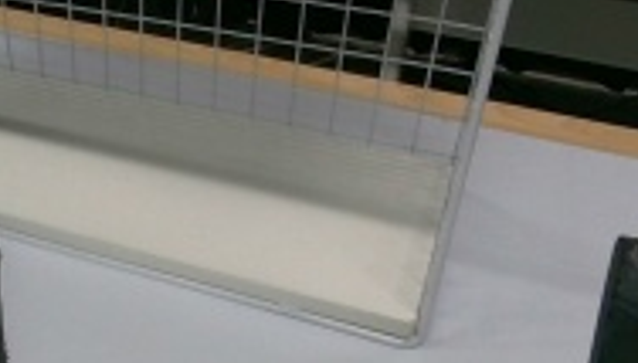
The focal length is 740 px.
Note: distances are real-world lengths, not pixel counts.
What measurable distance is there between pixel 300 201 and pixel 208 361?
0.382ft

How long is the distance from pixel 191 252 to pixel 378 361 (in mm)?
100

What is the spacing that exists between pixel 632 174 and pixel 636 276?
0.43 m

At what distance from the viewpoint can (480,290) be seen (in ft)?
1.22

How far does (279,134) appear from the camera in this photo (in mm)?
457

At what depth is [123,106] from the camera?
46.9 centimetres

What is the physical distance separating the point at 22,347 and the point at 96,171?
128mm

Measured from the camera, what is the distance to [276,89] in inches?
21.02

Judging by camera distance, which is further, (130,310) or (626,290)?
(130,310)

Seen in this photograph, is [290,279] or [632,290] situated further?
[290,279]

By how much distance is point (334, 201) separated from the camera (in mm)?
398

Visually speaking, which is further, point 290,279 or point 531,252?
point 531,252

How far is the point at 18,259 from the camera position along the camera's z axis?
0.34 meters

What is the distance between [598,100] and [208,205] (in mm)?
2001

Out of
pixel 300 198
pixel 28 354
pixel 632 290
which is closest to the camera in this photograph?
pixel 632 290

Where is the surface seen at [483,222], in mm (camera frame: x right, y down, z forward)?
(90, 23, 424)

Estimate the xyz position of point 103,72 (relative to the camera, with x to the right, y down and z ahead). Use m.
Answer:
(-0.156, -0.078, 0.526)

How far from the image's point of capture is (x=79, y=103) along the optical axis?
0.47m

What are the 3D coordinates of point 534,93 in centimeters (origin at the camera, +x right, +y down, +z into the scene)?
(59.4, -24.2, 218.9)

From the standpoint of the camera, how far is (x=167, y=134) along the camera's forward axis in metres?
0.44

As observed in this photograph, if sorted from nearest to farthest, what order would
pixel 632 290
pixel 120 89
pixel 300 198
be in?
pixel 632 290
pixel 300 198
pixel 120 89

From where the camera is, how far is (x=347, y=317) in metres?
0.33

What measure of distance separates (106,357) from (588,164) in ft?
1.12
